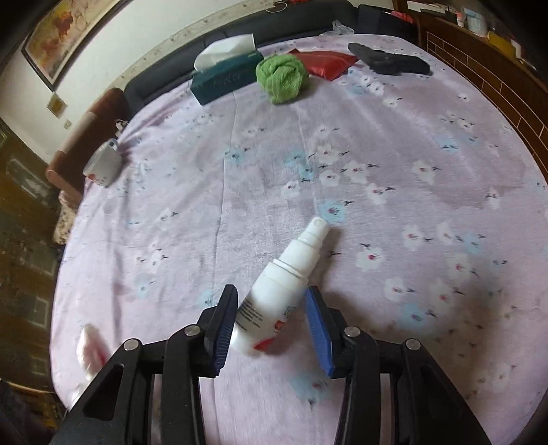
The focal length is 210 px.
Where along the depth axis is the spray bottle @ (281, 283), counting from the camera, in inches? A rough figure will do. 4 inches
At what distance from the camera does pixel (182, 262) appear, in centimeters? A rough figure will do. 18 centimeters
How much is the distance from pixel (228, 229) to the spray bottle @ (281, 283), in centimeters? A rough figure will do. 9 centimeters
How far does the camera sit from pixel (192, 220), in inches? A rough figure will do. 8 inches
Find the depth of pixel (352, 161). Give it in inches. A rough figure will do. 7 inches
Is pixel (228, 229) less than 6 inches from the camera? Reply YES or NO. NO
